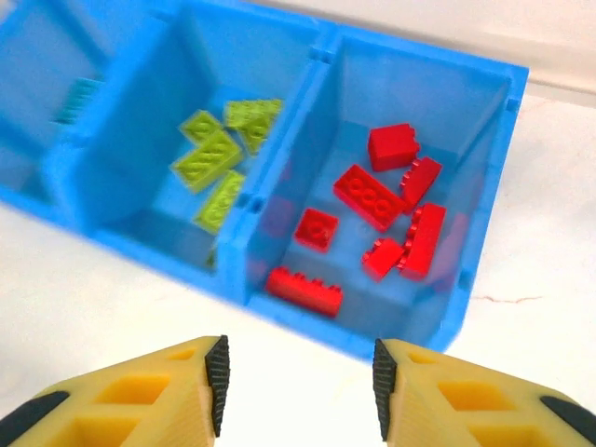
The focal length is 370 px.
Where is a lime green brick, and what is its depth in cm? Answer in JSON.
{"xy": [211, 216], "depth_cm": 36.0}
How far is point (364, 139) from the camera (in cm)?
38.3
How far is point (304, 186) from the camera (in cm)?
33.4
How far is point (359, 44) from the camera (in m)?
0.30
